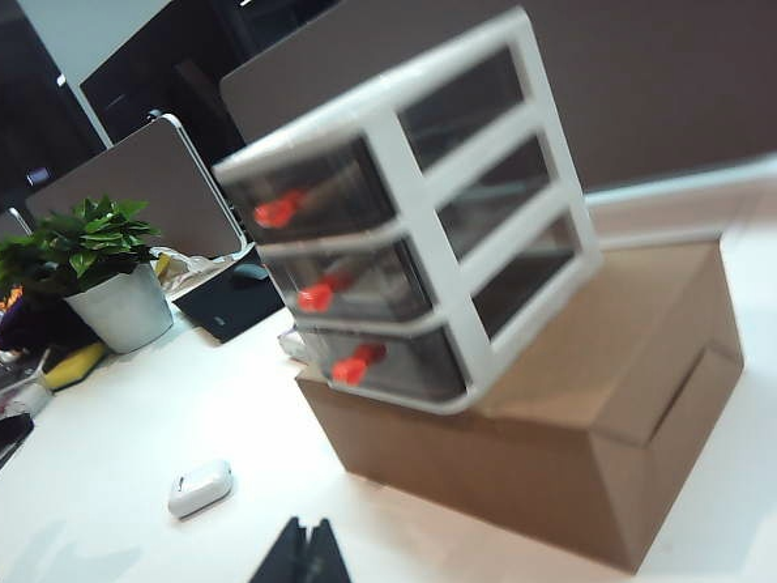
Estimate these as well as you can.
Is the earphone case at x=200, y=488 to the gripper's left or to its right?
left

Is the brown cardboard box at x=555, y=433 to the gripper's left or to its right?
right

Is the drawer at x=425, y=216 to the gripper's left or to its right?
right

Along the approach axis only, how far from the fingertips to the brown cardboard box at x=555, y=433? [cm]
15.1cm

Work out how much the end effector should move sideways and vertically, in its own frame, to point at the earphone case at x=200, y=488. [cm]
13.9cm left, 31.3cm down

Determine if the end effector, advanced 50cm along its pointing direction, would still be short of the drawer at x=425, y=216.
nope

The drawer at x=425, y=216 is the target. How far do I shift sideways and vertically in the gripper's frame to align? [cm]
3.3cm right, 2.9cm down

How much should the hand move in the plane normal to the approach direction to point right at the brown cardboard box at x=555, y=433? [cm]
9.5cm right, 11.5cm down

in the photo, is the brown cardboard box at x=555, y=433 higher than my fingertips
yep

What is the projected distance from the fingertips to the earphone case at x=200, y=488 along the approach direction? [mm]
291mm

